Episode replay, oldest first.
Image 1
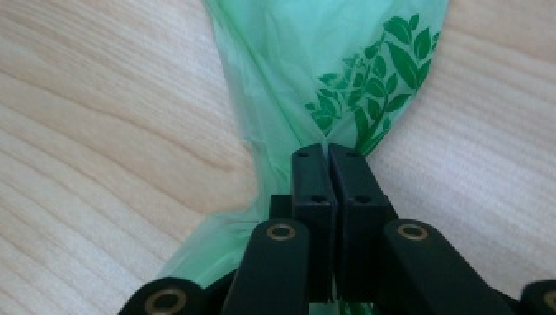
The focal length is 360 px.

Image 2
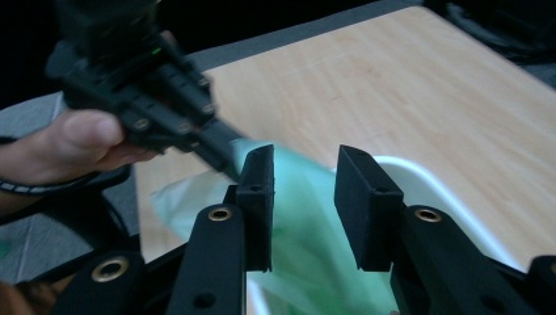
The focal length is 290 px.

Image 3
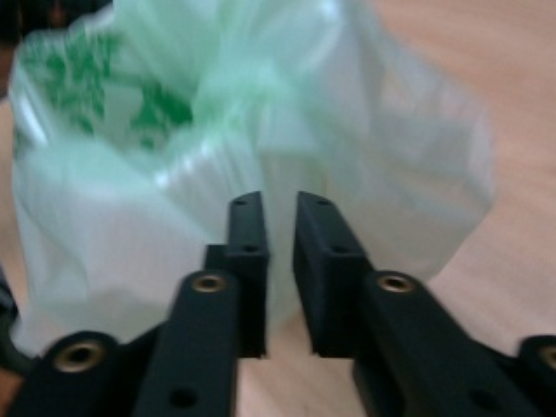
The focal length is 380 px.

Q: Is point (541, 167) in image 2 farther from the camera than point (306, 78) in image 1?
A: yes
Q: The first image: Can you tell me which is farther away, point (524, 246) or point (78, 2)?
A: point (78, 2)
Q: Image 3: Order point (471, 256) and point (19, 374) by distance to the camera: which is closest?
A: point (471, 256)
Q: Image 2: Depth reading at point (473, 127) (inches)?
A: 15.1
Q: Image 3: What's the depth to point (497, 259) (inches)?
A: 9.6
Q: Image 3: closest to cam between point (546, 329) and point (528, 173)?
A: point (546, 329)
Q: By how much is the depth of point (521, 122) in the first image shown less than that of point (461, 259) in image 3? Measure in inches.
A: 5.0
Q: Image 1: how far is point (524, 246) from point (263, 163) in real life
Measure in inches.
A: 3.4
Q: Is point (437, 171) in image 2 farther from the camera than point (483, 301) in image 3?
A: yes
